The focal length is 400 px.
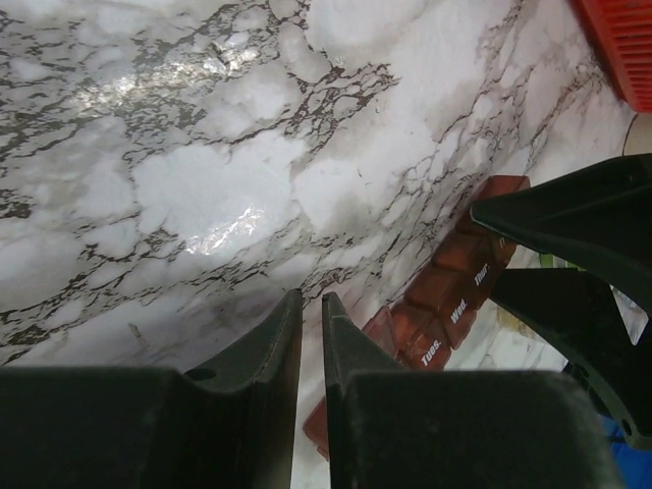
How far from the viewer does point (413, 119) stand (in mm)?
196

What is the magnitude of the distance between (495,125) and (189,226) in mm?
209

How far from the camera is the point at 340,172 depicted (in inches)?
6.69

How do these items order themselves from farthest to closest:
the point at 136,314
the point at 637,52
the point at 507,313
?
the point at 637,52, the point at 507,313, the point at 136,314

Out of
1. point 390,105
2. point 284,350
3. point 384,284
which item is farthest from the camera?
point 384,284

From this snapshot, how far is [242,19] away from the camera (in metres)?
0.13

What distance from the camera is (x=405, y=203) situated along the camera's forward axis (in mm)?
204

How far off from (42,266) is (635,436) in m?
0.25

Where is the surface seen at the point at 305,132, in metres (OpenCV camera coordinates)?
(-0.009, -0.045, 0.153)

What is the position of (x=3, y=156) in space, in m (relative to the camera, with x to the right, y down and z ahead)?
(-0.078, -0.022, 0.094)

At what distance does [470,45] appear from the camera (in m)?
0.22

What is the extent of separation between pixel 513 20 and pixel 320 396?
0.817ft

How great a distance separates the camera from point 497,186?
0.814 feet

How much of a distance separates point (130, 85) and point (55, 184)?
34 mm

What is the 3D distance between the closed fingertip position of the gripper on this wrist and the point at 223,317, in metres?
0.03

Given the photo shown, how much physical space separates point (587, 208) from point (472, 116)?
84 millimetres

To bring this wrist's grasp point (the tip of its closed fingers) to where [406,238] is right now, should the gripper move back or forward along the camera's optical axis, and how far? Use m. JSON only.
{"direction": "forward", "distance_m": 0.062}

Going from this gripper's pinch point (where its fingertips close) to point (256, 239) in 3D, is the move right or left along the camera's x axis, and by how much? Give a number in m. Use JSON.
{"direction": "left", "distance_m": 0.020}

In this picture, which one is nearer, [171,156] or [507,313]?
[171,156]

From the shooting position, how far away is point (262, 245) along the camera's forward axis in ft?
0.49

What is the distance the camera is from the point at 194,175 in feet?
0.42

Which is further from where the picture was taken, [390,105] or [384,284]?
[384,284]

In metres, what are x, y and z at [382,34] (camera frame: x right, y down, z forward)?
(0.023, -0.093, 0.171)

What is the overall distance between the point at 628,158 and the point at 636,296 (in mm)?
70

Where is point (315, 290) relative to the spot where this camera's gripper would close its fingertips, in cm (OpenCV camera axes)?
(0.1, -0.1, 2.3)

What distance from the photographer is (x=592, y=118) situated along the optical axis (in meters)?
0.38

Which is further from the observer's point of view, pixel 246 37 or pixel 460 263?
pixel 460 263
